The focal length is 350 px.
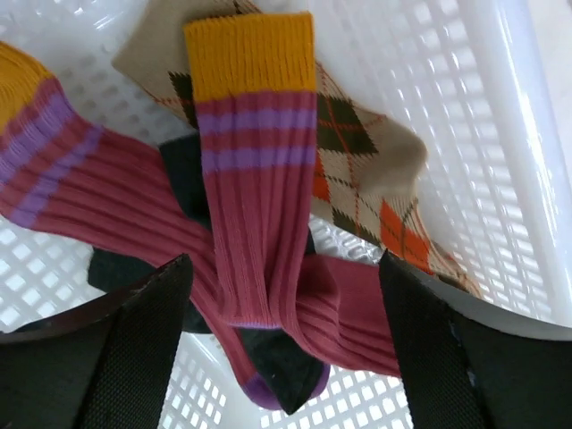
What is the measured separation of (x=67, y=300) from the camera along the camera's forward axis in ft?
0.689

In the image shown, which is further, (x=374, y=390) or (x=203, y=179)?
(x=374, y=390)

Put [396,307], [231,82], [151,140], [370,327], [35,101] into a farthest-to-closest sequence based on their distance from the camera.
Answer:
[370,327] > [151,140] > [231,82] > [35,101] > [396,307]

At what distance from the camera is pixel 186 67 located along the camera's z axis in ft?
0.642

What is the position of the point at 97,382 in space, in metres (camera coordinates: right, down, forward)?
(-0.042, 0.036, 0.075)

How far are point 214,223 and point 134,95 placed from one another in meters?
0.089

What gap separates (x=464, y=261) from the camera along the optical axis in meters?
0.216

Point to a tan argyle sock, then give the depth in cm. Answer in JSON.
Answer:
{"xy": [358, 152], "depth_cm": 21.4}

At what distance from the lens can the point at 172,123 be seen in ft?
0.683

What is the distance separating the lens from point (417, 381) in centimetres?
10.6

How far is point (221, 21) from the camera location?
0.581ft

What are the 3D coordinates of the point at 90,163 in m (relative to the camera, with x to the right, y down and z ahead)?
(-0.102, -0.028, 0.178)

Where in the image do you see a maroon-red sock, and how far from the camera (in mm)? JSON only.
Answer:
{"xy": [255, 206], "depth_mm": 191}

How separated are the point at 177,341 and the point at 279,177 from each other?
0.329 feet

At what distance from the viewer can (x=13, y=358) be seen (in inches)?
2.08

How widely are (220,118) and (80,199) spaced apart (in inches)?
3.44

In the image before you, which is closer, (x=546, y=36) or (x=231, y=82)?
(x=231, y=82)

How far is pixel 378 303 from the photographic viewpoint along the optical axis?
0.817ft

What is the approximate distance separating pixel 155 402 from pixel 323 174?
0.508ft
